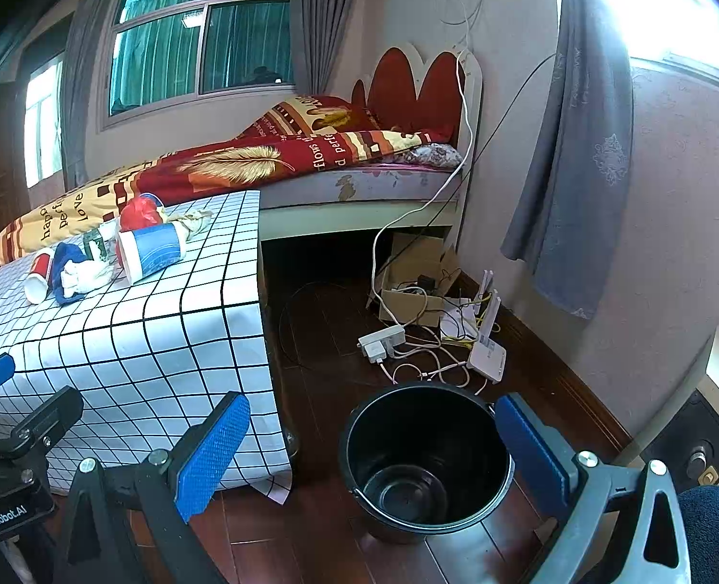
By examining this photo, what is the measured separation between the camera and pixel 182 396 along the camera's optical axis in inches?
11.70

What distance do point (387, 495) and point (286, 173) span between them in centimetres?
81.0

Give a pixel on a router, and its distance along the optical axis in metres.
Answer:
(486, 358), 0.762 metres

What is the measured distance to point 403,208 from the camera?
3.124ft

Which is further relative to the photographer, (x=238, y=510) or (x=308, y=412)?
(x=308, y=412)

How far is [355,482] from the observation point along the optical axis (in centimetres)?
29.5

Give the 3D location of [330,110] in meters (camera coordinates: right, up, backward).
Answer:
(-0.169, 0.998, -1.397)

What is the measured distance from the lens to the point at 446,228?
1.090 m

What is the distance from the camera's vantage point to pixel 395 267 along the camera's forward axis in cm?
112.4

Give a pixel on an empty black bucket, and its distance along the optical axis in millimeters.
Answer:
[426, 459], 498 millimeters

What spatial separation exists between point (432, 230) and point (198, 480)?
113.2cm

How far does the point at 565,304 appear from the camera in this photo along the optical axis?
0.499 meters

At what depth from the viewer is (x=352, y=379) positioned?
2.454 feet

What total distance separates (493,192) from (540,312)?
42.9cm

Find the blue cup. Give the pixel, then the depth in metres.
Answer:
(150, 255), 0.285 metres

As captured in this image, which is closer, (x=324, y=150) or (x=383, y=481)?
(x=383, y=481)

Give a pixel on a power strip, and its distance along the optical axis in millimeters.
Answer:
(381, 341), 802 millimeters

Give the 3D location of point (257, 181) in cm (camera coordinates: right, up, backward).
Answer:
(-27.5, 30.1, -72.2)

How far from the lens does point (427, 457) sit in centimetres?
49.7

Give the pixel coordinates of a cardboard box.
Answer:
[412, 286]

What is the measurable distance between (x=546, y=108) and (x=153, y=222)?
775mm

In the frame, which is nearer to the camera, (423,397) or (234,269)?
(234,269)
